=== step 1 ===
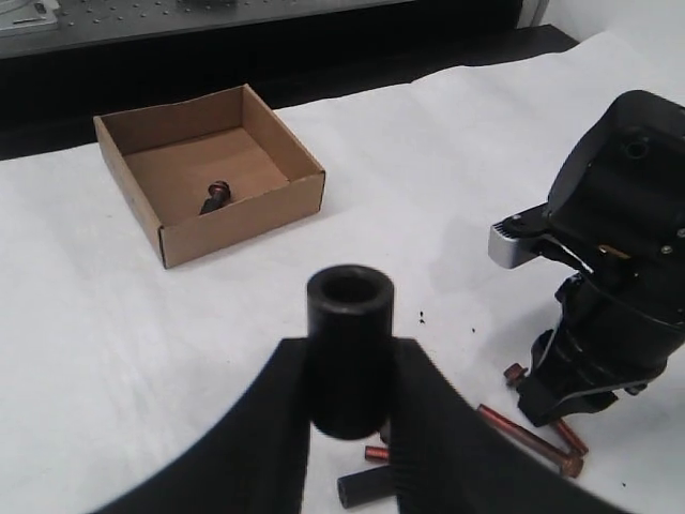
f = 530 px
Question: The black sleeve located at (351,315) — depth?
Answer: 96 mm.

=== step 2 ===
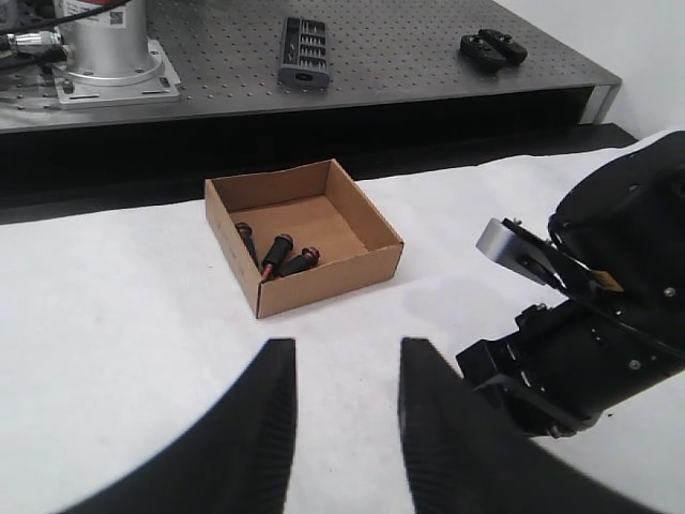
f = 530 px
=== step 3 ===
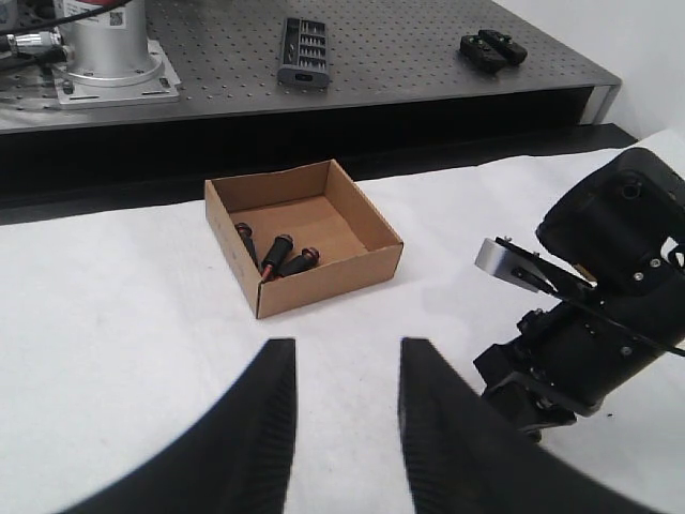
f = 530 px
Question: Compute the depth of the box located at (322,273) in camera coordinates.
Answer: 467 mm.

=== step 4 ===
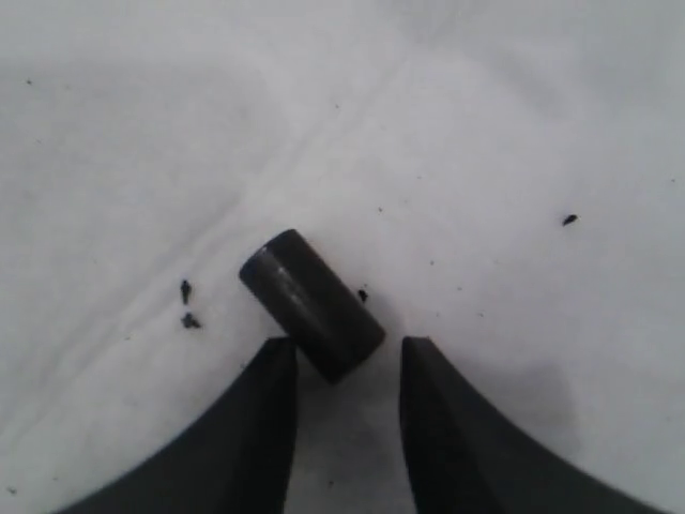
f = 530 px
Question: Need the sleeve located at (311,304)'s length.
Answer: 34 mm.

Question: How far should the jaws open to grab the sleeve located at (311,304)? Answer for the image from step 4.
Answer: 17 mm.

